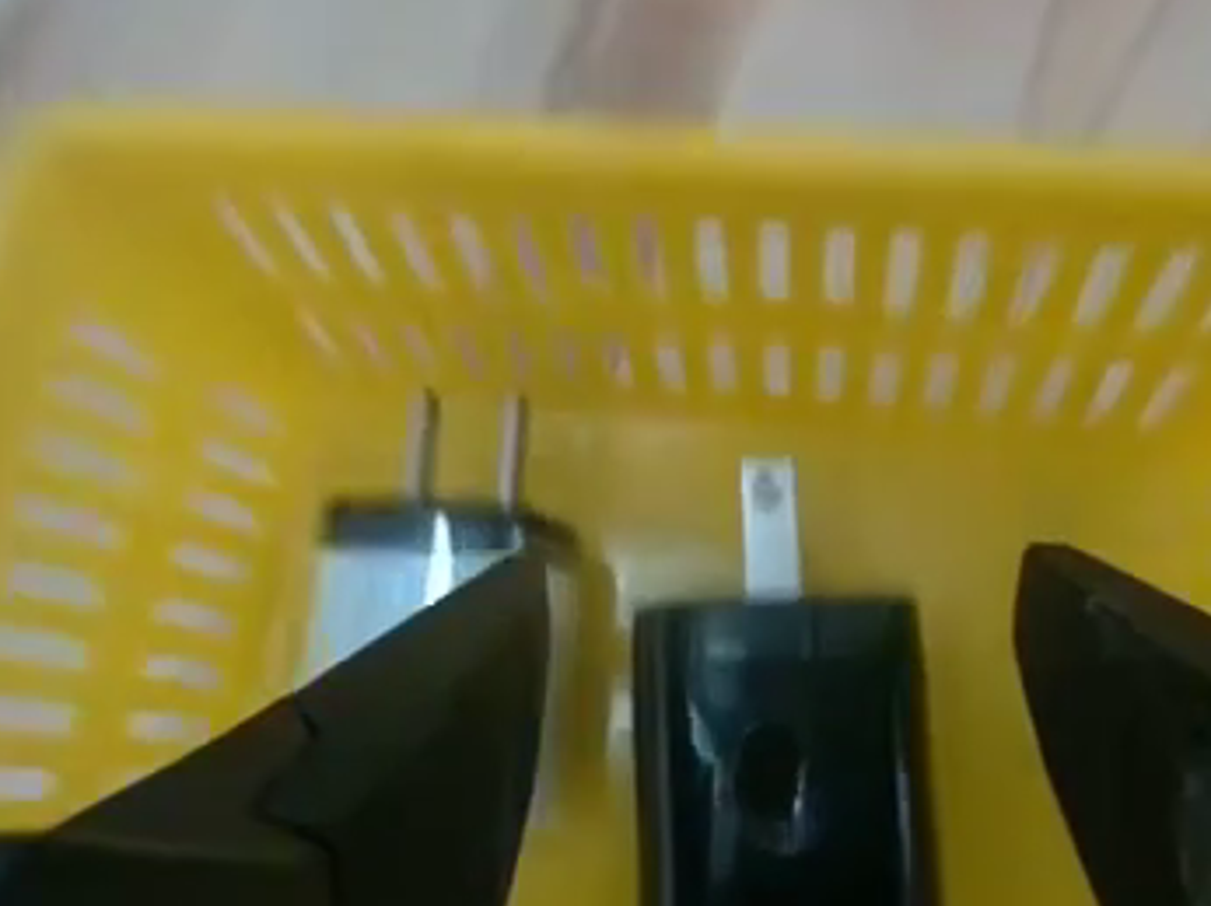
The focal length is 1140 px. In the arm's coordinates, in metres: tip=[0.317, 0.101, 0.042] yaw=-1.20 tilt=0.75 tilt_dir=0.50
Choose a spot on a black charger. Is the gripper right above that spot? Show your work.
Black charger: at (775, 785)
Spot straight below the gripper: (804, 630)
Offset right in the picture ≈ -0.004 m
Offset up in the picture ≈ -0.016 m
Picture right, in the arm's axes = (cos(yaw), sin(yaw)) = (cos(-1.20), sin(-1.20)) = (0.362, -0.932)
Picture up, in the arm's axes = (-sin(yaw), cos(yaw)) = (0.932, 0.362)
Move = offset right · picture right + offset up · picture up = -0.004 · (0.362, -0.932) + (-0.016) · (0.932, 0.362) = (-0.016, -0.002) m
Target = tip + move = (0.317, 0.101) + (-0.016, -0.002) = (0.301, 0.099) m
Length of the move = √((-0.016)² + (-0.002)²) = 0.016 m
Lined up (within 0.02 m)? 0.016 < 0.02, so yes
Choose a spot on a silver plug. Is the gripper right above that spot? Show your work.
Silver plug: at (425, 543)
Spot straight below the gripper: (804, 630)
Offset right in the picture ≈ -0.042 m
Offset up in the picture ≈ 0.010 m
Picture right, in the arm's axes = (cos(yaw), sin(yaw)) = (cos(-1.20), sin(-1.20)) = (0.362, -0.932)
Picture up, in the arm's axes = (-sin(yaw), cos(yaw)) = (0.932, 0.362)
Move = offset right · picture right + offset up · picture up = -0.042 · (0.362, -0.932) + 0.010 · (0.932, 0.362) = (-0.006, 0.043) m
Target = tip + move = (0.317, 0.101) + (-0.006, 0.043) = (0.311, 0.144) m
Length of the move = √((-0.006)² + 0.043²) = 0.043 m
Lined up (within 0.02 m)? 0.043 ≥ 0.02, so no
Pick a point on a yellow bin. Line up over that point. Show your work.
Yellow bin: at (96, 292)
Spot straight below the gripper: (804, 630)
Offset right in the picture ≈ -0.079 m
Offset up in the picture ≈ 0.037 m
Picture right, in the arm's axes = (cos(yaw), sin(yaw)) = (cos(-1.20), sin(-1.20)) = (0.362, -0.932)
Picture up, in the arm's axes = (-sin(yaw), cos(yaw)) = (0.932, 0.362)
Move = offset right · picture right + offset up · picture up = -0.079 · (0.362, -0.932) + 0.037 · (0.932, 0.362) = (0.006, 0.087) m
Target = tip + move = (0.317, 0.101) + (0.006, 0.087) = (0.323, 0.188) m
Length of the move = √(0.006² + 0.087²) = 0.087 m
Already lined up (within 0.02 m)? 0.087 ≥ 0.02, so no
